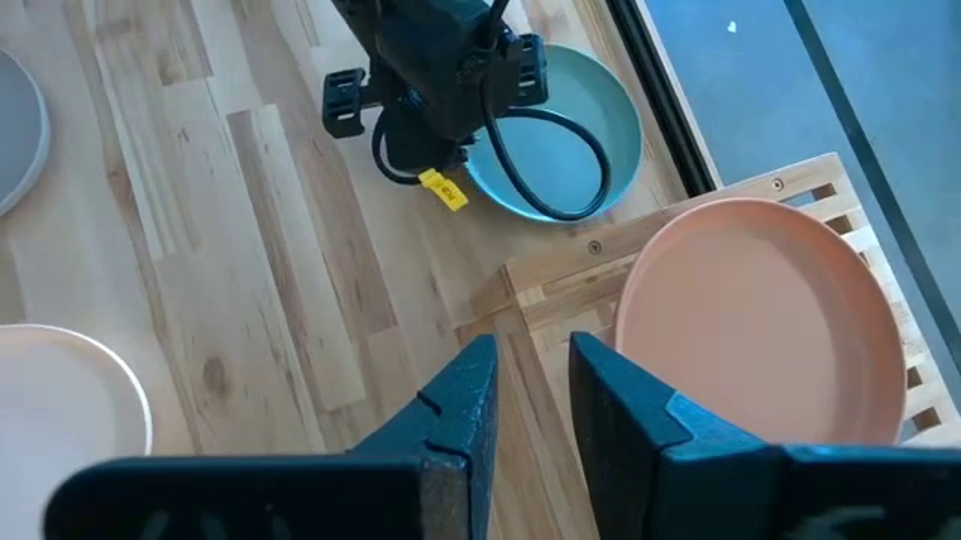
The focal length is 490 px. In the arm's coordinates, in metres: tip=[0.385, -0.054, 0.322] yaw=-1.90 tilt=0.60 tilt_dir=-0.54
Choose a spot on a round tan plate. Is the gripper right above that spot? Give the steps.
Round tan plate: at (756, 320)
Where the gripper would land: (446, 375)
Error right in the picture ~ 0.183 m
Error up in the picture ~ 0.032 m
Picture right, in the arm's axes = (cos(yaw), sin(yaw)) = (cos(-1.90), sin(-1.90)) = (-0.323, -0.946)
Picture up, in the arm's axes = (-sin(yaw), cos(yaw)) = (0.946, -0.323)
Move = error right * picture right + error up * picture up = 0.183 * (-0.323, -0.946) + 0.032 * (0.946, -0.323) = (-0.029, -0.183) m
Target = tip + move = (0.385, -0.054) + (-0.029, -0.183) = (0.356, -0.237) m
Distance to move = sqrt((-0.029)**2 + (-0.183)**2) = 0.185 m
Lined up (within 0.02 m)? 0.185 >= 0.02, so no
